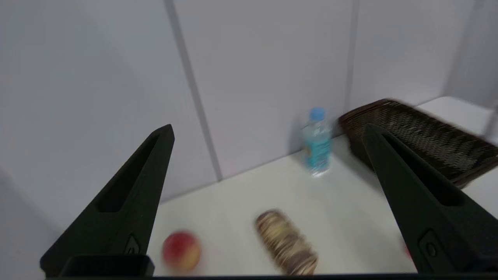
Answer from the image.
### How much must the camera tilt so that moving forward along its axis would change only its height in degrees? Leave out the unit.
55

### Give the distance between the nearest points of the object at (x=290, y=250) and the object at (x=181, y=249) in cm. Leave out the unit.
11.4

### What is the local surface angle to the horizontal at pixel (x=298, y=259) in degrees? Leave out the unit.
14

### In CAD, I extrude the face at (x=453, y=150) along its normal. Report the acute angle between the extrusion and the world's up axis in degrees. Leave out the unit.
79

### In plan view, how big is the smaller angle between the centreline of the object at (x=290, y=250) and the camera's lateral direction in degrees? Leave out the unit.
64

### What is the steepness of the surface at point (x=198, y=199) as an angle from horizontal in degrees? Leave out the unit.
0

